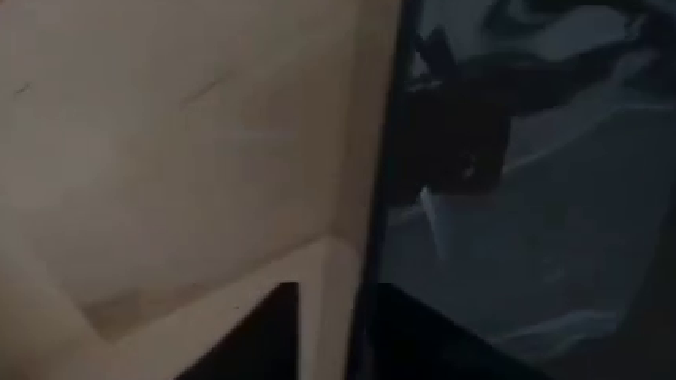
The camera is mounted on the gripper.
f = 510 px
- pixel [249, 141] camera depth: 15 cm.
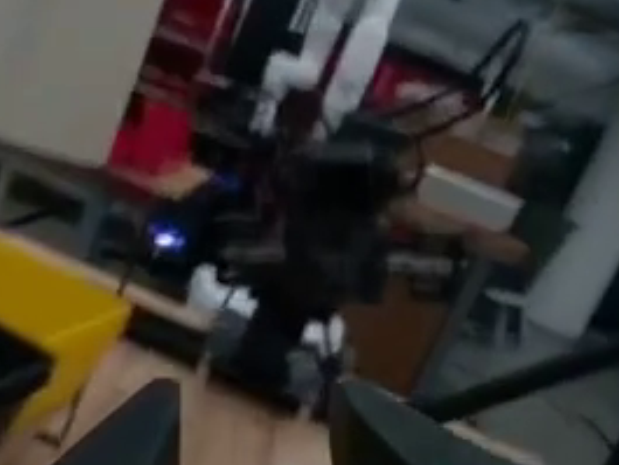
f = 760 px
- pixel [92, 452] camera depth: 7 cm.
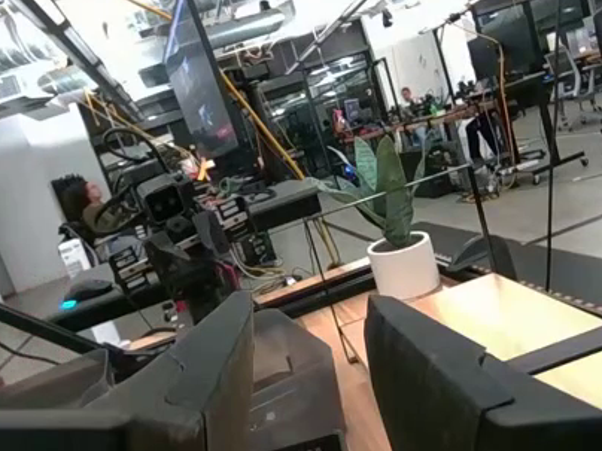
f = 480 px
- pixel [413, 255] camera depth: 71 cm.
